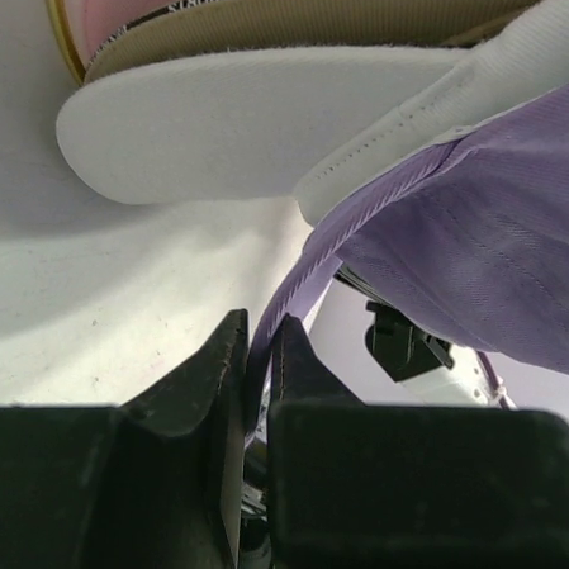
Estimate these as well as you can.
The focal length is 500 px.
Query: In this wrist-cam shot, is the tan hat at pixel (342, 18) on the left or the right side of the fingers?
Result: Right
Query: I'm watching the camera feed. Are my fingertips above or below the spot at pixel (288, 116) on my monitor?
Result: Below
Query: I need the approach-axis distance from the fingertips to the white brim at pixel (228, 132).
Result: 3.0 cm
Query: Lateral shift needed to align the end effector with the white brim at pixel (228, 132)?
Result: Left: 0.9 cm
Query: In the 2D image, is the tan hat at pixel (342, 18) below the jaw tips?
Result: No
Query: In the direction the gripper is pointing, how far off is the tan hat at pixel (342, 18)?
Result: 2.6 cm
